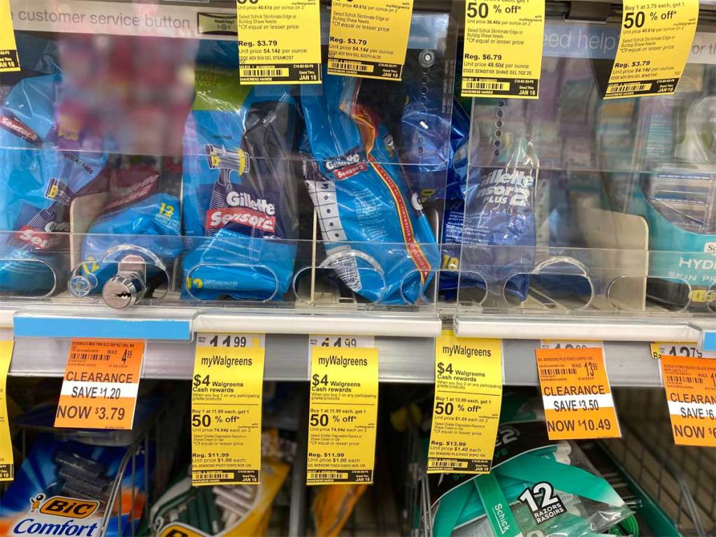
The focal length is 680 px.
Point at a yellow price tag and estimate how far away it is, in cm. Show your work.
Pixel: (227, 408)
Edge pixels: (224, 484), (230, 333)
Size in pixels = √((230 − 224)² + (484 − 333)²) = 151 px
True size ≈ 13.6 cm
Distance from the camera = focal length × true size / size in pixels = 680 × 13.6 / 151 = 61.2 cm
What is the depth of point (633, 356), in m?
0.635
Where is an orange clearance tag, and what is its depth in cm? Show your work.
Pixel: (100, 384)
Edge pixels: (78, 426), (123, 340)
Size in pixels = √((123 − 78)² + (426 − 340)²) = 97 px
True size ≈ 8.7 cm
Distance from the camera = focal length × true size / size in pixels = 680 × 8.7 / 97 = 61.0 cm
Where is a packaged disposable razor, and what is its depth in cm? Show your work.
Pixel: (238, 190)
Edge pixels: (234, 70), (240, 298)
Size in pixels = √((240 − 234)² + (298 − 70)²) = 228 px
True size ≈ 21.9 cm
Distance from the camera = focal length × true size / size in pixels = 680 × 21.9 / 228 = 65.3 cm
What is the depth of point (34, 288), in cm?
63.2
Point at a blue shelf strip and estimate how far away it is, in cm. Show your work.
Pixel: (101, 328)
Edge pixels: (12, 325), (190, 329)
Size in pixels = √((190 − 12)² + (329 − 325)²) = 178 px
True size ≈ 15.4 cm
Distance from the camera = focal length × true size / size in pixels = 680 × 15.4 / 178 = 58.8 cm
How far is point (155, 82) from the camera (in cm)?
70.4
